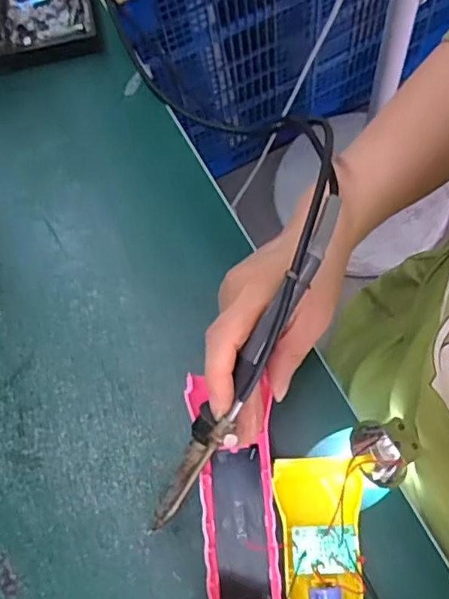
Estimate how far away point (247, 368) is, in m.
0.282
